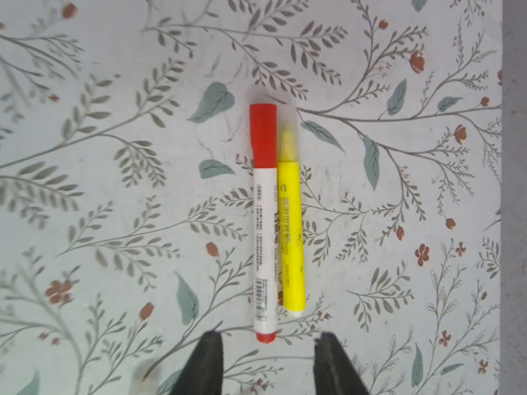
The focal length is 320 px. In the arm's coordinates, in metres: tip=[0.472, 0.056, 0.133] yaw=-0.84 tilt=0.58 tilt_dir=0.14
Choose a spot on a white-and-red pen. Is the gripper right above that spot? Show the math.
White-and-red pen: at (264, 238)
Spot straight below the gripper: (202, 255)
Gap right in the image ≈ 0.036 m
Gap up in the image ≈ 0.011 m
Image right, in the arm's axes = (cos(yaw), sin(yaw)) = (cos(-0.84), sin(-0.84)) = (0.667, -0.745)
Image up, in the arm's axes = (-sin(yaw), cos(yaw)) = (0.745, 0.667)
Move = gap right × image right + gap up × image up = 0.036 × (0.667, -0.745) + 0.011 × (0.745, 0.667) = (0.032, -0.019) m
Target = tip + move = (0.472, 0.056) + (0.032, -0.019) = (0.504, 0.037) m
Distance to move = √(0.032² + (-0.019)²) = 0.037 m
Lined up (within 0.02 m)? 0.037 ≥ 0.02, so no
